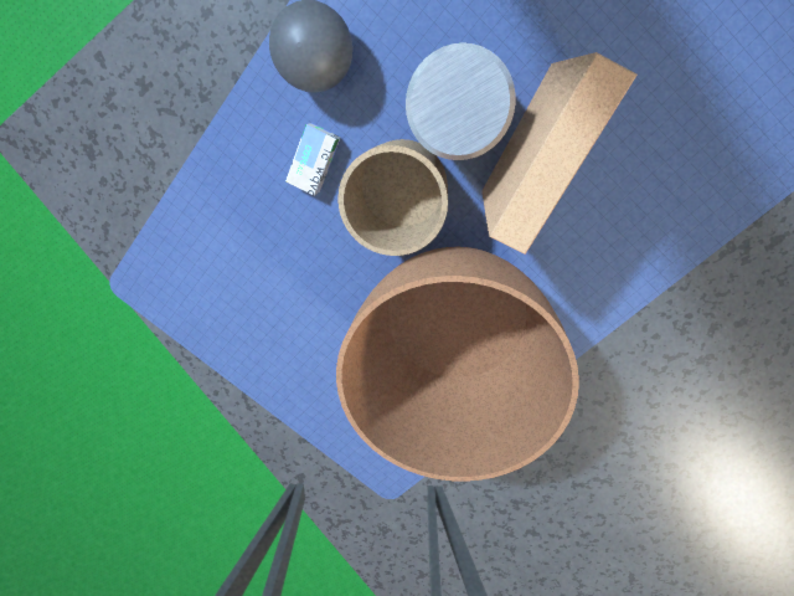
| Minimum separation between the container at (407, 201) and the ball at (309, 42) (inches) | 2.3 |
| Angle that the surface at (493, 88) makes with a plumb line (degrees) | 90 |
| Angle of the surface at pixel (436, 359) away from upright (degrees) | 90 |
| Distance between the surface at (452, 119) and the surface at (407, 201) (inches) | 5.4 |
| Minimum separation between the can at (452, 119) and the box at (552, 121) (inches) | 0.7 |
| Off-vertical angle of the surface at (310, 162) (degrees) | 90 |
